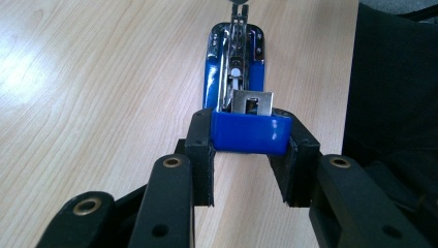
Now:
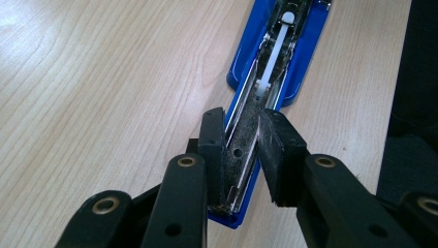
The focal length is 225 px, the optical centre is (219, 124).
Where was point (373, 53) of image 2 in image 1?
[324, 103]
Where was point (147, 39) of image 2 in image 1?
[136, 107]
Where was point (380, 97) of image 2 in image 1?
[331, 142]
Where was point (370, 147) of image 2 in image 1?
hidden
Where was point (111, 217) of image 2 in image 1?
on the gripper
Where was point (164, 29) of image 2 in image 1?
[150, 97]
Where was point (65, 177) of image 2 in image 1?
hidden
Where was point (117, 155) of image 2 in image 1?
hidden
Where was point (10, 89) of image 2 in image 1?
[24, 160]
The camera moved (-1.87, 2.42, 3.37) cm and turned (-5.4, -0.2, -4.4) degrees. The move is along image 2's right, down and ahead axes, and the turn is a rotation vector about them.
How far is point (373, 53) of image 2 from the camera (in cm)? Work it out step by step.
In image 1: (324, 103)
Lens distortion: small
With the camera's turn undone = (324, 103) rotated by (5.4, 0.2, 4.4) degrees = (328, 90)
Shift in x = 328 − 373 = -45 px
Pixels from centre = 328 − 219 = 109 px
Depth = (focal length × move right − pixels from centre × move ahead) ÷ shift = (225 × (-1.87) − 109 × 3.37) ÷ (-45) = (-420.75 − 367.33) ÷ (-45) = -788.08 ÷ (-45) = 17.5 cm
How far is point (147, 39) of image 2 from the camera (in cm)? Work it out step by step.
In image 1: (136, 107)
Lens distortion: small
With the camera's turn undone = (136, 107) rotated by (5.4, 0.2, 4.4) degrees = (138, 79)
Shift in y = 79 − 39 = 40 px
Pixels from centre = 79 − 124 = -45 px
Depth = (focal length × move down − pixels from centre × move ahead) ÷ shift = (225 × 2.42 − (-45) × 3.37) ÷ 40 = (544.5 − (-151.65)) ÷ 40 = 696.15 ÷ 40 = 17.4 cm
